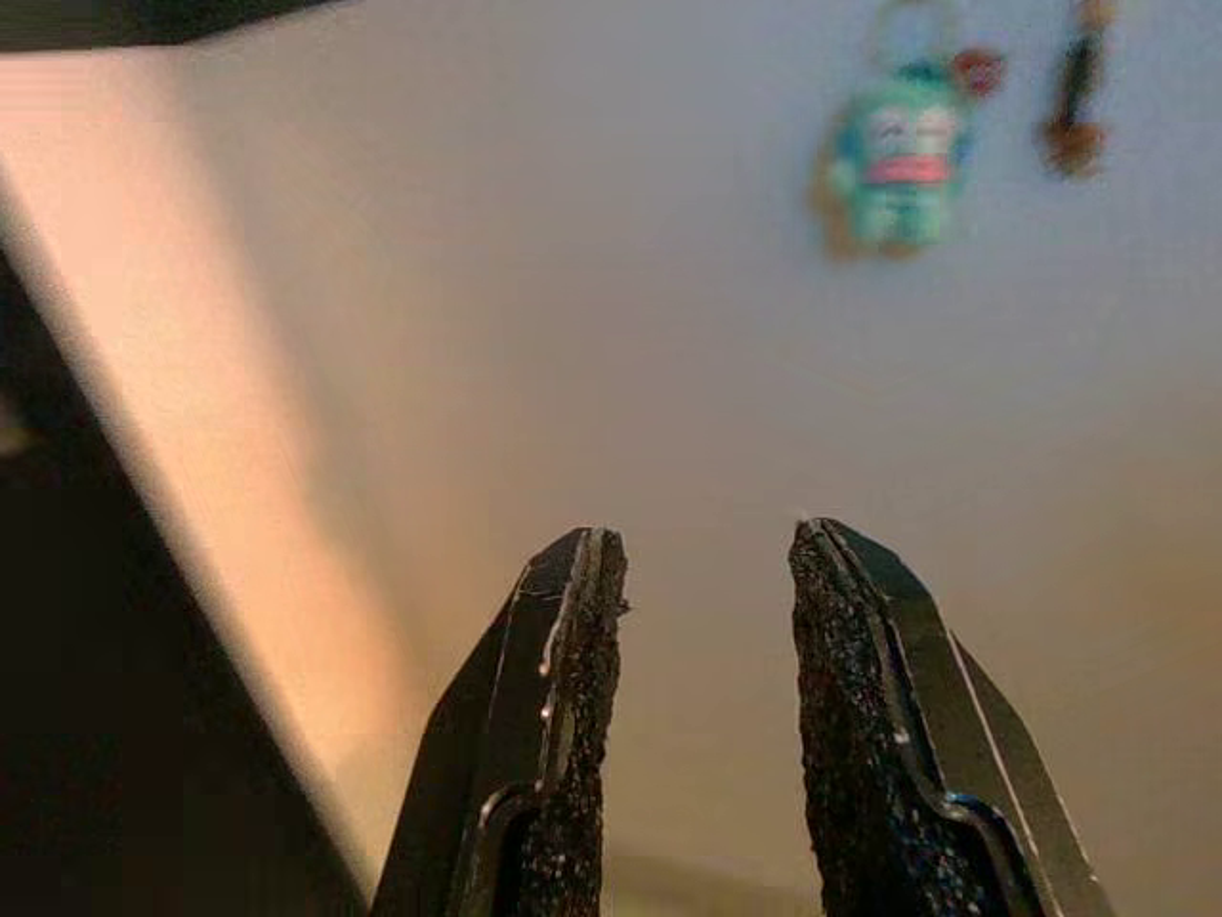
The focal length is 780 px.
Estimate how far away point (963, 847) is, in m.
0.064
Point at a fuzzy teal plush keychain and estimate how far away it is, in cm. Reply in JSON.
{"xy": [898, 167], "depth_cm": 41.5}
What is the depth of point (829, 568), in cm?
10.0
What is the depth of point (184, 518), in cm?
60.8
